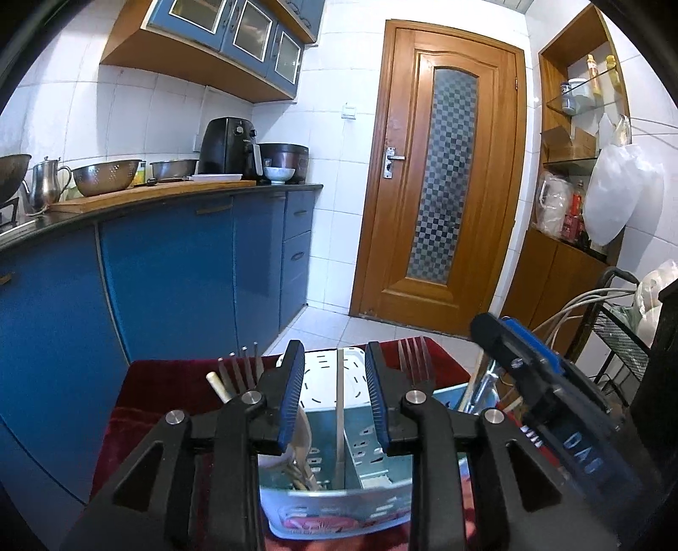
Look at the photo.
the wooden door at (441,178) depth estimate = 128 centimetres
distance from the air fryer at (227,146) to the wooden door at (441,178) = 109 centimetres
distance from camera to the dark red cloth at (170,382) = 31 centimetres
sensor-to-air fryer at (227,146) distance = 90 centimetres
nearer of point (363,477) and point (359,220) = point (363,477)
